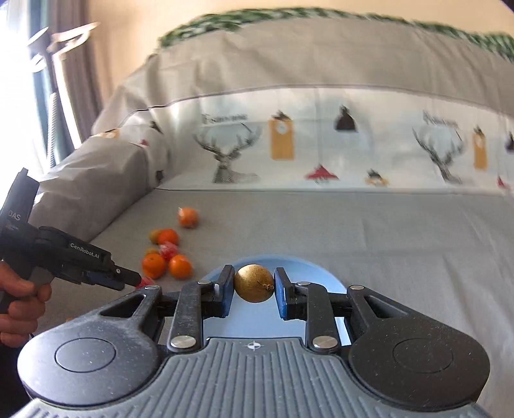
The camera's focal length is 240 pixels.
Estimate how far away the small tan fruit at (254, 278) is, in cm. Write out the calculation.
Actual size: about 2.1 cm
Opposite edges: (254, 264), (254, 302)
Size in pixels = 302 - 264 = 38 px
Depth = focal length * actual size / size in pixels = 240 * 2.1 / 38 = 13.3 cm
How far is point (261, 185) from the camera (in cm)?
56.7
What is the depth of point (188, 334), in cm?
6.0
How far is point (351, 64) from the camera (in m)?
0.488
